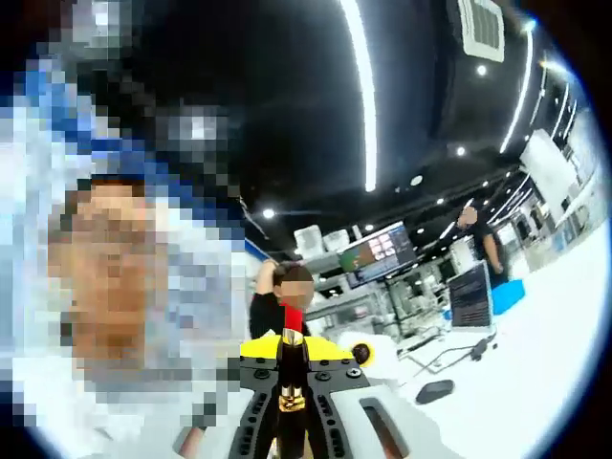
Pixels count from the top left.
Looking at this photo, what's the depth of pixel [404, 364]? Answer: 62.8 centimetres
